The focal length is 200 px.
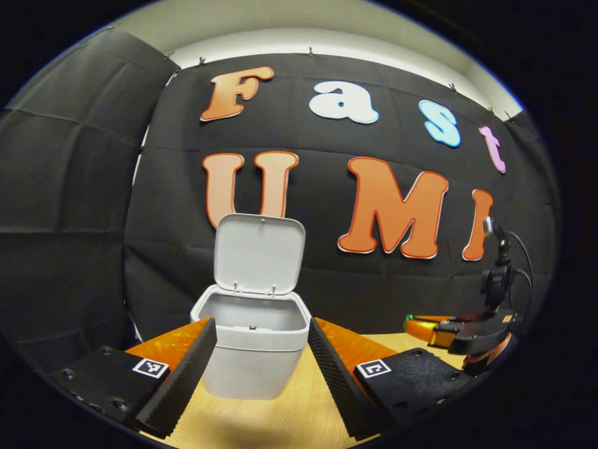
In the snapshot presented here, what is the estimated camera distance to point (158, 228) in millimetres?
595

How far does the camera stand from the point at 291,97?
0.625 m

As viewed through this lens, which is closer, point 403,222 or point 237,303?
point 237,303

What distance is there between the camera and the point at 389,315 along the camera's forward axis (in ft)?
2.124

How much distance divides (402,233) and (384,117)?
0.467 metres

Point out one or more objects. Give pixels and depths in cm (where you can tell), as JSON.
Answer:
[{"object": "cable", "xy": [529, 263]}, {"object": "white bin", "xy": [250, 358], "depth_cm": 28.4}]

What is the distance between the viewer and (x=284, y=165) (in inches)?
23.87

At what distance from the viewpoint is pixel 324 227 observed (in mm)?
617

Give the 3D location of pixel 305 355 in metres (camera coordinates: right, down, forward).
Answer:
(0.047, 0.501, 0.546)

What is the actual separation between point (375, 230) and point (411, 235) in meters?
0.141

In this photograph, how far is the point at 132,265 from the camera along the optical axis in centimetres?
56.5

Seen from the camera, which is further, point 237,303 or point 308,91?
point 308,91

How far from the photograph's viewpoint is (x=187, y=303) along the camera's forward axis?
639 millimetres

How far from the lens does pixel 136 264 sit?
0.571 m

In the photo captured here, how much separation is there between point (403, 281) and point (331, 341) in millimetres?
653

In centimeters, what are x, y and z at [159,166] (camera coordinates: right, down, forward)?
(-51.8, -25.8, 59.0)

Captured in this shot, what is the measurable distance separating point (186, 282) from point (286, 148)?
2.178 feet
